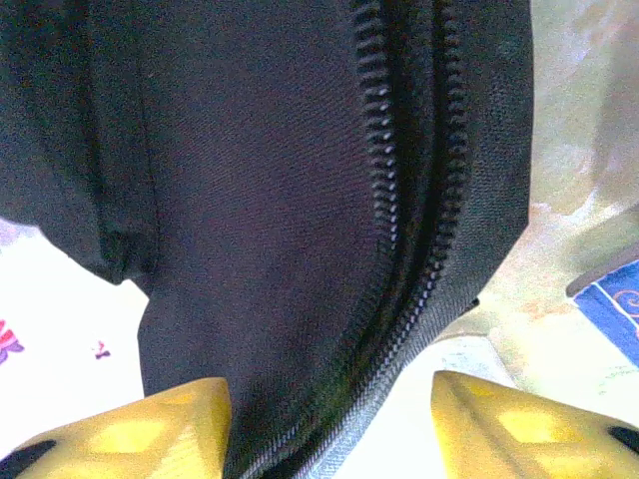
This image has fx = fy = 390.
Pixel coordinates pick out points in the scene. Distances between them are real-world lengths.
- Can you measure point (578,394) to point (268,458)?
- That's roughly 114 millimetres.
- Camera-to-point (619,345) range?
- Depth: 111 millimetres.
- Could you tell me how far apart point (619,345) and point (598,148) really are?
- It's about 57 millimetres.
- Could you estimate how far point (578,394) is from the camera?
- The depth is 136 millimetres.
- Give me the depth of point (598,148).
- It's roughly 102 millimetres from the lens.
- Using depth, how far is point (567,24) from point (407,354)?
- The distance is about 90 millimetres.
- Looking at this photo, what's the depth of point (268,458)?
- Point (268,458) sits about 88 millimetres away.
